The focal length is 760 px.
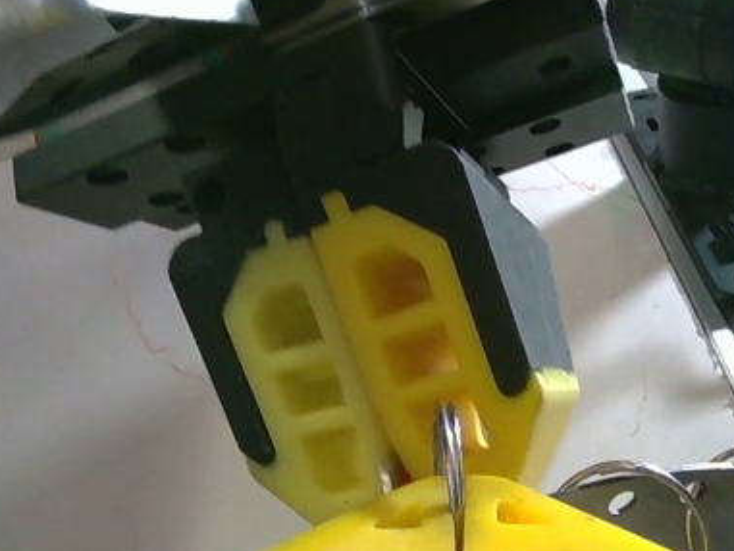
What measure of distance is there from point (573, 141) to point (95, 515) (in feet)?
0.981

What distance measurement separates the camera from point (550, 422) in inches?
4.54

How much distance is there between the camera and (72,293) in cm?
49.9

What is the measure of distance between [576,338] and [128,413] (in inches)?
9.09

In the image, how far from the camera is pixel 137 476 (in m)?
0.373

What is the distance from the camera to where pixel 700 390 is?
0.319 metres

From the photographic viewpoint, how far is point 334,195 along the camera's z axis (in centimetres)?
11.3

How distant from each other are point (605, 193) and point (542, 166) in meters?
0.050

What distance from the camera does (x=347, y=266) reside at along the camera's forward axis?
11.4 centimetres

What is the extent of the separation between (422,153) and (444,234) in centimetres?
1.2

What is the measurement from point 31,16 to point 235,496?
1.022ft

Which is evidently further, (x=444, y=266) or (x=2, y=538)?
(x=2, y=538)

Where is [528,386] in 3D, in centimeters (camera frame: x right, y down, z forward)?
(2.4, 1.6, 10.9)

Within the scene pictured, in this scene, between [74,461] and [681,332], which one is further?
[74,461]

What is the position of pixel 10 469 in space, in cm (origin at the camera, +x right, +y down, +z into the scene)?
(-17.6, 9.6, 40.1)

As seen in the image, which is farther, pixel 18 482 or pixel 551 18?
pixel 18 482

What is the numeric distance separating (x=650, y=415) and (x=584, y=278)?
9.1cm

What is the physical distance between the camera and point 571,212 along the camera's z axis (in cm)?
42.7

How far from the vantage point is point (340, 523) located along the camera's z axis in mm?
82

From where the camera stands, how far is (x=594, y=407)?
0.328 m

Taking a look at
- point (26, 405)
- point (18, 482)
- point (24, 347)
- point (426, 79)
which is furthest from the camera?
point (24, 347)

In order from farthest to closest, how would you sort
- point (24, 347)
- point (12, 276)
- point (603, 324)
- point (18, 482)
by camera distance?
point (12, 276) → point (24, 347) → point (18, 482) → point (603, 324)

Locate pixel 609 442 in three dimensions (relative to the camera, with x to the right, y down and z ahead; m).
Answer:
(0.103, 0.070, 0.314)
